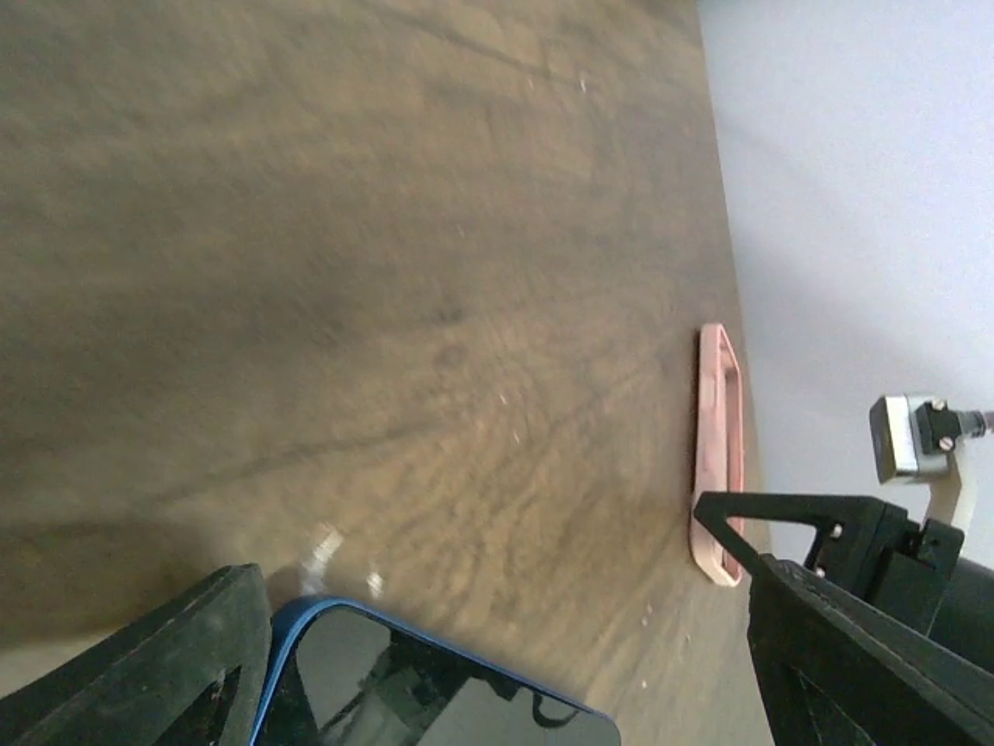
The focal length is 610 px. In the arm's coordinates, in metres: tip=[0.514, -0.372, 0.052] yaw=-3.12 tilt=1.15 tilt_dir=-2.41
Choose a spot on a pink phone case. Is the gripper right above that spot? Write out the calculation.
Pink phone case: at (719, 379)
Spot straight below the gripper: (334, 585)
Offset right in the image ≈ 0.308 m
Offset up in the image ≈ 0.090 m
Image right, in the arm's axes = (cos(yaw), sin(yaw)) = (cos(-3.12), sin(-3.12)) = (-1.000, -0.022)
Image up, in the arm's axes = (-sin(yaw), cos(yaw)) = (0.022, -1.000)
Move = offset right · image right + offset up · image up = 0.308 · (-1.000, -0.022) + 0.090 · (0.022, -1.000) = (-0.306, -0.097) m
Target = tip + move = (0.514, -0.372) + (-0.306, -0.097) = (0.208, -0.469) m
Distance to move = √((-0.306)² + (-0.097)²) = 0.321 m
Lined up (within 0.02 m)? 0.321 ≥ 0.02, so no
